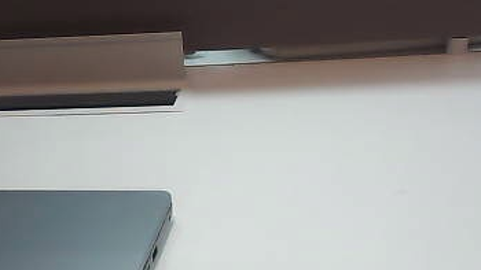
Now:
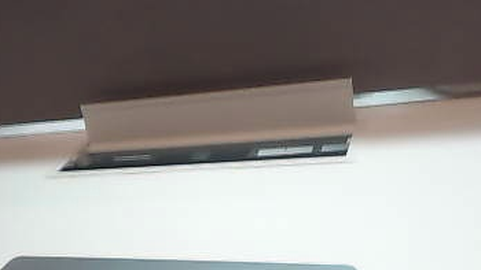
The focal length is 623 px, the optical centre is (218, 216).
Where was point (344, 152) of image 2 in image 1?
[172, 103]
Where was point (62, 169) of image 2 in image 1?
out of view
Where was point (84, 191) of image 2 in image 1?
out of view
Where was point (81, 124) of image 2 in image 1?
out of view
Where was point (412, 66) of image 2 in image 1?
[240, 25]
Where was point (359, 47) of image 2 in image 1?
[188, 1]
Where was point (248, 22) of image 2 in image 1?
out of view
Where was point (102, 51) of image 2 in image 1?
out of view
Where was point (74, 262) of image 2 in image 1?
out of view
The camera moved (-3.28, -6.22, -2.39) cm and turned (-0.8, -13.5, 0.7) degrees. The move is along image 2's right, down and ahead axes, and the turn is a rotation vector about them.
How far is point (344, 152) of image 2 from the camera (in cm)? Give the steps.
Match in image 1: (172, 103)
Lens distortion: small
Without the rotation = (172, 103) rotated by (0.8, 13.5, -0.7) degrees = (318, 92)
Shift in y = 92 - 152 = -60 px
Pixels from centre = 92 - 216 = -124 px
Depth = (focal length * move down - pixels from centre * move ahead) / shift = (623 * (-6.22) - (-124) * (-2.39)) / (-60) = (-3875.06 - 296.36) / (-60) = -4171.42 / (-60) = 69.5 cm
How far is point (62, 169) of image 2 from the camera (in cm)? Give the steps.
Match in image 1: out of view, so can't triangulate
Depth by eye: about 81.6 cm
